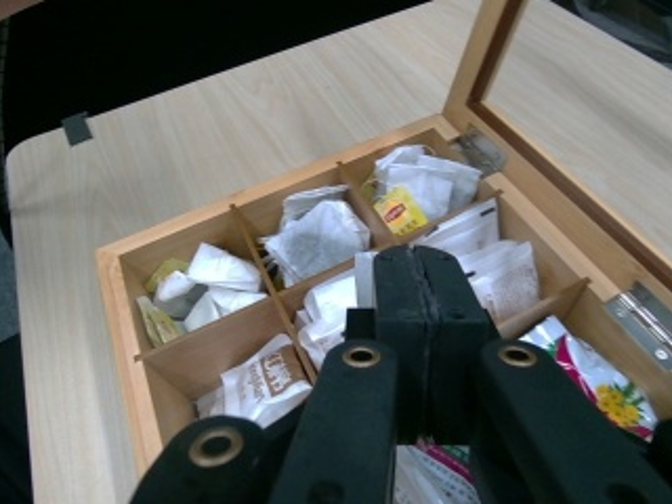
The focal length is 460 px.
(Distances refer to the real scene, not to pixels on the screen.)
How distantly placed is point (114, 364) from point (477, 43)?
303 mm

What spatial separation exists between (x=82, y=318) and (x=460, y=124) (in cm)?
28.9

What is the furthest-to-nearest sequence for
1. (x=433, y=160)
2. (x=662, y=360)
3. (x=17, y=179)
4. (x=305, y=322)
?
(x=17, y=179)
(x=433, y=160)
(x=305, y=322)
(x=662, y=360)

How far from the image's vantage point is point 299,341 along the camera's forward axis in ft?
0.726

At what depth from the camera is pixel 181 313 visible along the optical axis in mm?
279

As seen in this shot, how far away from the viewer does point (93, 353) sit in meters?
0.312

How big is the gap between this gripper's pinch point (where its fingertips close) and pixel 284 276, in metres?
0.146

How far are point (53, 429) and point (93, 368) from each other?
3.9 centimetres

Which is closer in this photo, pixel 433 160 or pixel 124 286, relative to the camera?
pixel 124 286

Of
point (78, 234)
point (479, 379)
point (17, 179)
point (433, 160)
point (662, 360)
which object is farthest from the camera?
point (17, 179)

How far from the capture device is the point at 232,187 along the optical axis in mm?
389

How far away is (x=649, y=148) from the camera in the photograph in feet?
1.192

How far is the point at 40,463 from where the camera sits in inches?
10.79

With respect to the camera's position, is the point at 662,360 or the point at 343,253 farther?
the point at 343,253

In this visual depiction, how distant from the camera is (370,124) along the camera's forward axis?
0.417 meters

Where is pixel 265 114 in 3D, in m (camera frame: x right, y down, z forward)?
(-0.066, -0.132, 0.442)

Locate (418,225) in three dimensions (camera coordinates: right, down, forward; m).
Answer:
(0.049, -0.015, 0.267)

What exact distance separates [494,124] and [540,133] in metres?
0.150

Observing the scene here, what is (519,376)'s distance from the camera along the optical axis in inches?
2.57

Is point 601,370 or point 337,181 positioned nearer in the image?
point 601,370

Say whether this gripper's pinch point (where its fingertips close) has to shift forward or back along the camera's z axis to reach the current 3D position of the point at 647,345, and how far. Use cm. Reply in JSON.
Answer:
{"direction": "forward", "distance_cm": 8.4}

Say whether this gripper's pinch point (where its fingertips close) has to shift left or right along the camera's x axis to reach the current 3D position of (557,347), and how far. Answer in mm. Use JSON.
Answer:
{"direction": "right", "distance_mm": 89}

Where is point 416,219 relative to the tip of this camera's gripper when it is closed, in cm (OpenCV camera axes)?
(3.1, -2.6, 15.6)

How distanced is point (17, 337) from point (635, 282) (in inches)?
17.85

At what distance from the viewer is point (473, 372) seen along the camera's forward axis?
0.075 metres

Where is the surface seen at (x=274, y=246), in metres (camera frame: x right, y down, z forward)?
(-0.032, -0.003, 0.242)

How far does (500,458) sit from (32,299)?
0.368 m
